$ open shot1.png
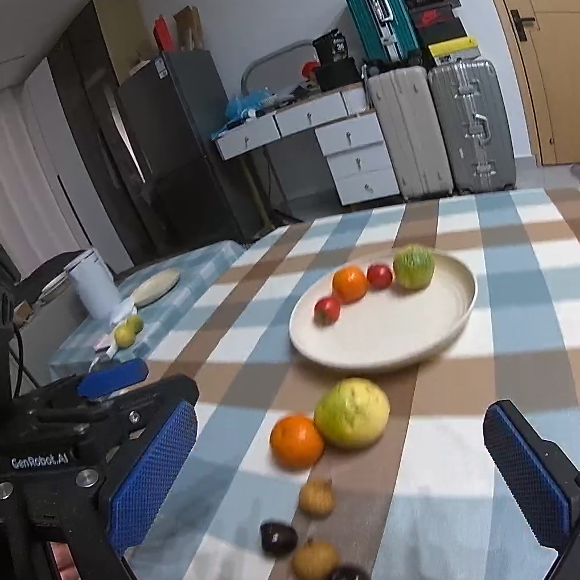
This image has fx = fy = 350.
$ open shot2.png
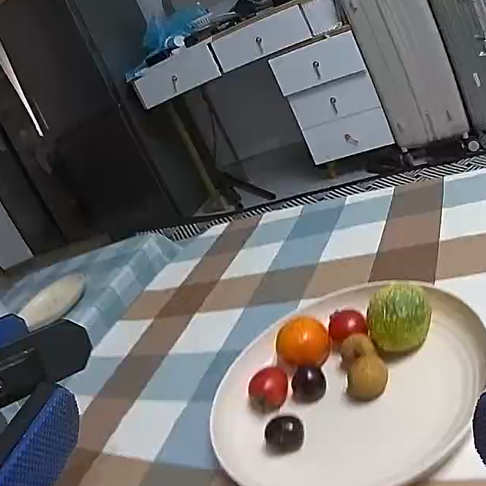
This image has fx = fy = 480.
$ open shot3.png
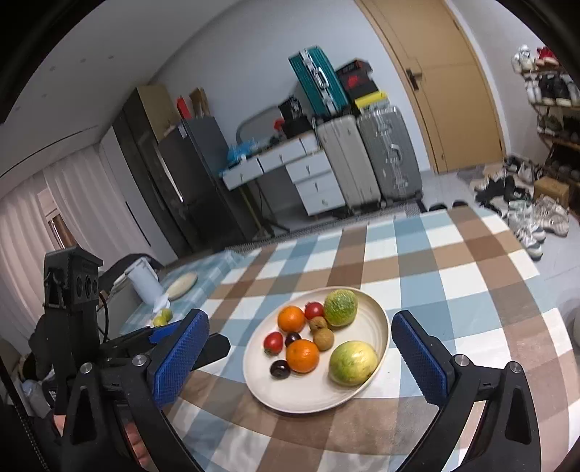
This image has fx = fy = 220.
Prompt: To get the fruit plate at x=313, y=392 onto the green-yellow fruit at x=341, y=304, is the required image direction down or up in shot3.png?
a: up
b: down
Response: a: up

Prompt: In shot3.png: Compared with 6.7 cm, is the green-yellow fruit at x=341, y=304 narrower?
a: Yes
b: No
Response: a: Yes

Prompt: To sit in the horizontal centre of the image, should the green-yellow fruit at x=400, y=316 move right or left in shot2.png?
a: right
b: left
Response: b: left

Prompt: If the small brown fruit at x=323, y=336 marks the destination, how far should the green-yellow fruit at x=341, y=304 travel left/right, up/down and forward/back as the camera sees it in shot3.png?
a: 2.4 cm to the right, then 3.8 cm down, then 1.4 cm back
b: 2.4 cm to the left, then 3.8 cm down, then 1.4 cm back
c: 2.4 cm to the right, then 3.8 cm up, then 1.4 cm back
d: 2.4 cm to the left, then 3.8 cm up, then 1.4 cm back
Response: b: 2.4 cm to the left, then 3.8 cm down, then 1.4 cm back

